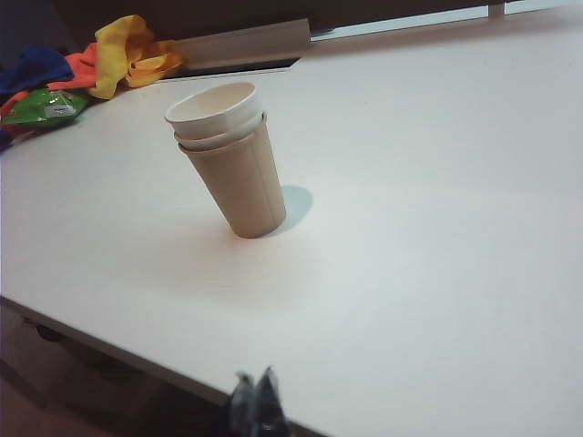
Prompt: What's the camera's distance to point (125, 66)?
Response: 927 mm

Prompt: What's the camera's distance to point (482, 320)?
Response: 243 mm

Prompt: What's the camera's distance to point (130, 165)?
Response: 582 mm

